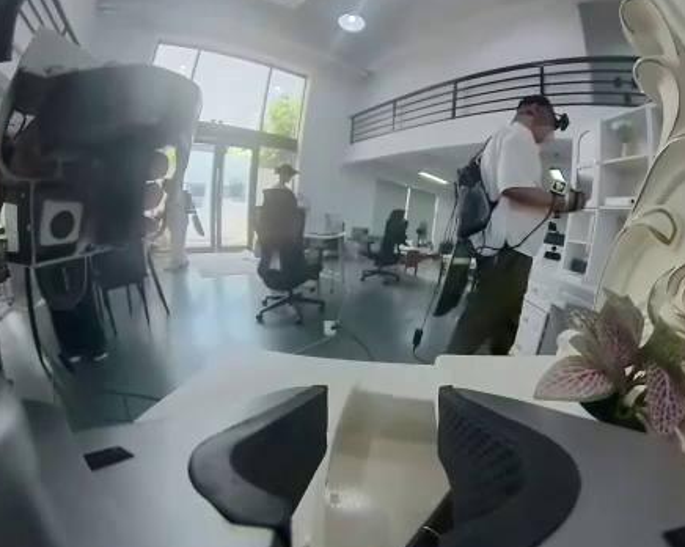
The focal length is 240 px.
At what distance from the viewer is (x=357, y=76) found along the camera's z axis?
4934 millimetres

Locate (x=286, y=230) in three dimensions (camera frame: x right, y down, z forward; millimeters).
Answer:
(-467, -354, 1982)

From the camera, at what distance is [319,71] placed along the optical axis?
456.6cm

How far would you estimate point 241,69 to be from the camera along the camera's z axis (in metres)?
4.006

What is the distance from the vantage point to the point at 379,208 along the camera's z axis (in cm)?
571.1

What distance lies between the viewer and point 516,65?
7.407 ft

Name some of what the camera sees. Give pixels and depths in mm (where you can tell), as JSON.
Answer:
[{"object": "drawer", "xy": [371, 472]}, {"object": "small pink flower", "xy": [622, 360]}, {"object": "white shirt", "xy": [517, 168], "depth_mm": 808}]

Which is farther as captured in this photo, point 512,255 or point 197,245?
point 197,245

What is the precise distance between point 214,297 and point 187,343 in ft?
3.236

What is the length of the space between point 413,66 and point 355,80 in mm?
1747

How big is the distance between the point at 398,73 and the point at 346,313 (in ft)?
16.538

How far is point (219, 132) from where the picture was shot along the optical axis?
13.991 ft

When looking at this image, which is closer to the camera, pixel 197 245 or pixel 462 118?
pixel 462 118

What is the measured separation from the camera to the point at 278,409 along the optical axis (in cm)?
8.1

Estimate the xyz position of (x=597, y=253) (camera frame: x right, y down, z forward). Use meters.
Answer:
(1.710, -0.131, 1.051)

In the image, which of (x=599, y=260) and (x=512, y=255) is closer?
(x=512, y=255)

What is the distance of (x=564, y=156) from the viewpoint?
2375 mm

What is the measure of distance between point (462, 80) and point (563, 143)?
2031 millimetres
